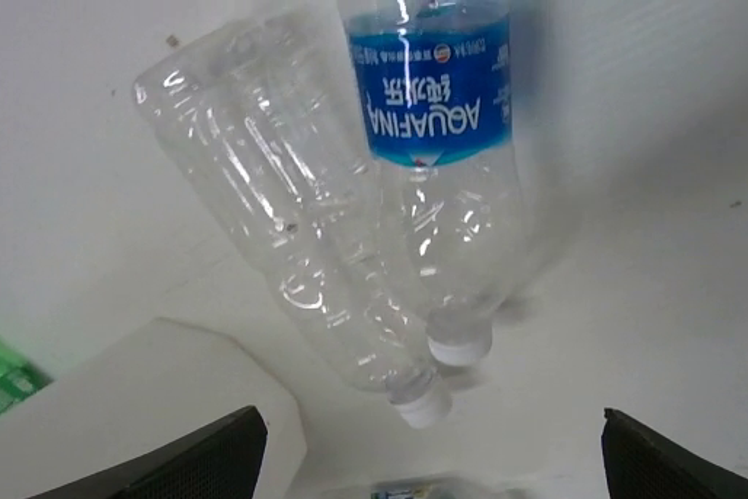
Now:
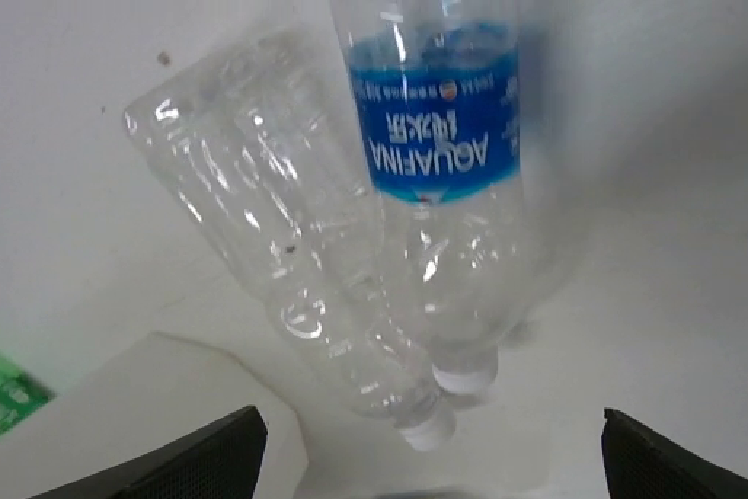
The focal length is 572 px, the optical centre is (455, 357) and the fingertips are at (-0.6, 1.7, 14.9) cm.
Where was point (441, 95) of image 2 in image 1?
[435, 58]
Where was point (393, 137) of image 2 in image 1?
[390, 100]
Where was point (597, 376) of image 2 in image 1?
[592, 357]
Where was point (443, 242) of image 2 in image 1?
[438, 204]
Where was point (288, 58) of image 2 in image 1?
[292, 38]
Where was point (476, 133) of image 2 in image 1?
[469, 97]
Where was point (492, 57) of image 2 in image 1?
[484, 22]
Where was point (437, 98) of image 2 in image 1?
[431, 60]
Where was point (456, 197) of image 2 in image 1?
[450, 160]
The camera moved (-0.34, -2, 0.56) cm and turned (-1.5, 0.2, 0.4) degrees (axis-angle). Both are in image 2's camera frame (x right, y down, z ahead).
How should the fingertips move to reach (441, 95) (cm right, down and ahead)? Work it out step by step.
Same point in image 1: (435, 58)
Lens distortion: small
With the camera's turn undone = (435, 58) rotated by (1.5, -0.2, -0.4) degrees = (431, 39)
Parallax in y = 39 - 95 = -56 px
Pixels from centre = 39 - 357 = -318 px
Depth = (focal length * move down - pixels from centre * move ahead) / parallax = (572 * (-2) - (-318) * 0.56) / (-56) = (-1144 - (-178.08)) / (-56) = -965.92 / (-56) = 17.2 cm
Right of the camera = (x - centre x) * depth / focal length = (441 - 455) * 17.2 / 572 = -0.4 cm
Down from the camera = (y - centre y) * depth / focal length = (95 - 357) * 17.2 / 572 = -7.9 cm
Offset = (right, down, depth) - fingertips = (-0.4, -7.9, 17.2) - (-0.6, 1.7, 14.9) = (0.2, -9.6, 2.3) cm
Would the fingertips close on that exact spot? no
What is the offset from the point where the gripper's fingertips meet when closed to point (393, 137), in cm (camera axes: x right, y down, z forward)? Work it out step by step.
Same point in image 1: (390, 100)
Lens distortion: small
With the camera's turn undone = (390, 100) rotated by (1.5, -0.2, -0.4) degrees = (385, 82)
Parallax in y = 82 - 137 = -55 px
Pixels from centre = 82 - 357 = -275 px
Depth = (focal length * move down - pixels from centre * move ahead) / parallax = (572 * (-2) - (-275) * 0.56) / (-55) = (-1144 - (-154)) / (-55) = -990 / (-55) = 18.0 cm
Right of the camera = (x - centre x) * depth / focal length = (393 - 455) * 18.0 / 572 = -2.0 cm
Down from the camera = (y - centre y) * depth / focal length = (137 - 357) * 18.0 / 572 = -6.9 cm
Offset = (right, down, depth) - fingertips = (-2.0, -6.9, 18.0) - (-0.6, 1.7, 14.9) = (-1.4, -8.6, 3.1) cm
Would the fingertips close on that exact spot? no
